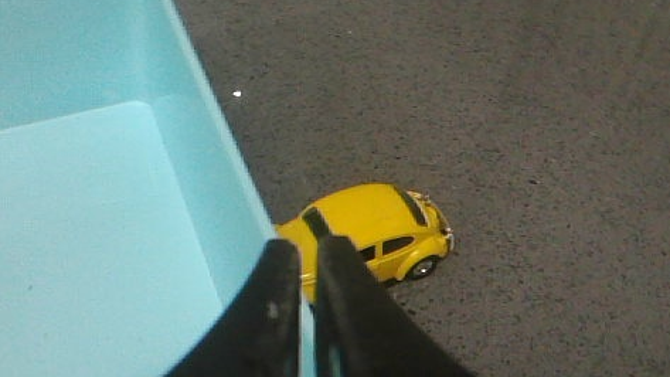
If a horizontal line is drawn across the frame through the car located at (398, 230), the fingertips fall below it.
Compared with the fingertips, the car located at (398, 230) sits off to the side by 4.8 centimetres right.
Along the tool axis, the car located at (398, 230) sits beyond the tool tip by 20.0 centimetres.
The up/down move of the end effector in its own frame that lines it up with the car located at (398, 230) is 9.5 centimetres down.
